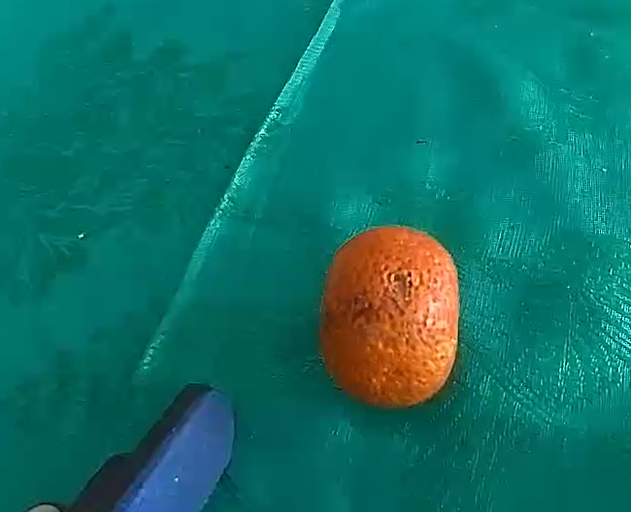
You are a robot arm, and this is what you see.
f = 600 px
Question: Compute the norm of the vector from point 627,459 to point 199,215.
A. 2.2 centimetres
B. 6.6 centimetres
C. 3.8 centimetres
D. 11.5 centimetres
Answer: D. 11.5 centimetres

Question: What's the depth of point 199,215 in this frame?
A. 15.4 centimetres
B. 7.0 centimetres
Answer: A. 15.4 centimetres

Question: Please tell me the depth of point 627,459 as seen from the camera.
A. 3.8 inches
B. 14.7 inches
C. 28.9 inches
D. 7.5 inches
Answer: A. 3.8 inches

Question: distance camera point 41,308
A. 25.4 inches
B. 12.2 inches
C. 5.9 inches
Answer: C. 5.9 inches

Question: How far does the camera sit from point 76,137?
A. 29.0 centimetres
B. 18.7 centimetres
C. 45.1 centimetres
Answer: B. 18.7 centimetres

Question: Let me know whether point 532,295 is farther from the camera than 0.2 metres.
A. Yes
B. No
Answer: B. No

